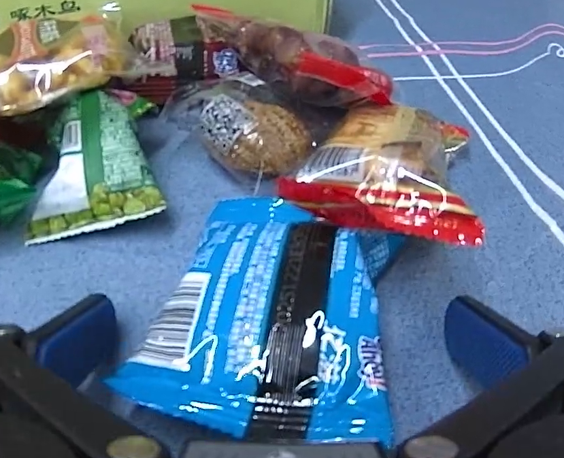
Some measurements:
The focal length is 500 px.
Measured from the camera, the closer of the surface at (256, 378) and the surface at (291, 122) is the surface at (256, 378).
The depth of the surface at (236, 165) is 20.1 cm.
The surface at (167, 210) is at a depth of 19.7 cm.
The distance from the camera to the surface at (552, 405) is 7.2 cm.
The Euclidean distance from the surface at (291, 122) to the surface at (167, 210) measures 6.1 cm.
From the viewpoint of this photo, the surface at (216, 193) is 20.5 cm away.
